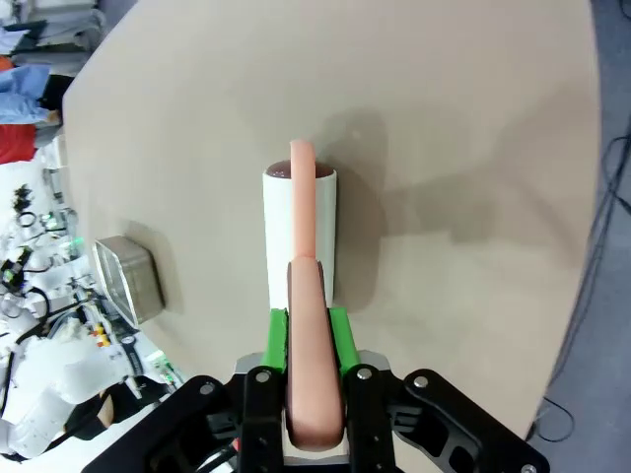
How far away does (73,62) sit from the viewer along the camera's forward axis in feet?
10.41

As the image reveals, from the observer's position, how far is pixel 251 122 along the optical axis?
273mm

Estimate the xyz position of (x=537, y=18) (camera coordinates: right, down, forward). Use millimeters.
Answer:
(103, -105, 119)

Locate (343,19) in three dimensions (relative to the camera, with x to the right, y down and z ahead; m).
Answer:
(0.017, -0.138, 0.191)

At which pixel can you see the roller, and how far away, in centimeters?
[298,232], 17.6 centimeters

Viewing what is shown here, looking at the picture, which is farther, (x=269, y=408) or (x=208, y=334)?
(x=208, y=334)

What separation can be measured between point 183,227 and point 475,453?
394mm

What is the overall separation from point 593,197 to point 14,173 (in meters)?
4.78

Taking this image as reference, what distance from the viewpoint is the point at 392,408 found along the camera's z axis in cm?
10.0

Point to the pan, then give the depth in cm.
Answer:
(129, 279), 47.1 cm

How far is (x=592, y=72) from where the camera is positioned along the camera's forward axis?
0.365 ft

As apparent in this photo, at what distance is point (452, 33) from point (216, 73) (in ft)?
0.70

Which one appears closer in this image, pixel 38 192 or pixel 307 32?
pixel 307 32

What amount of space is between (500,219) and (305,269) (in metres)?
0.10

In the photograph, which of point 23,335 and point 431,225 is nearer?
point 431,225

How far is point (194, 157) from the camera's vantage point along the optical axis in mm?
347

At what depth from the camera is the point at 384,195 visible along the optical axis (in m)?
0.21

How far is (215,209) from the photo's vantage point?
0.35 meters

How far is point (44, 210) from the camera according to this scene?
10.891 feet
